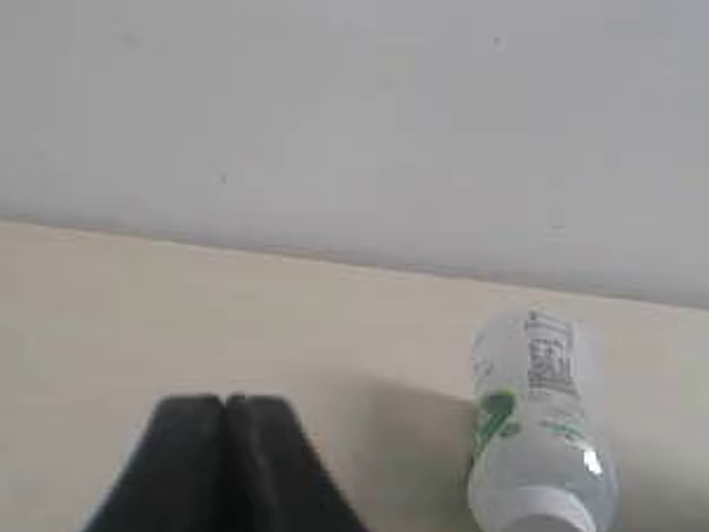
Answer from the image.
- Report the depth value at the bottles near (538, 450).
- 0.488 meters
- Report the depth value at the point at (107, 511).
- 0.091 meters
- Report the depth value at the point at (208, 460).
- 0.100 meters
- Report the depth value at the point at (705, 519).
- 0.603 meters
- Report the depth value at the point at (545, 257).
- 0.827 meters
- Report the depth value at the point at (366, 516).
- 0.525 meters
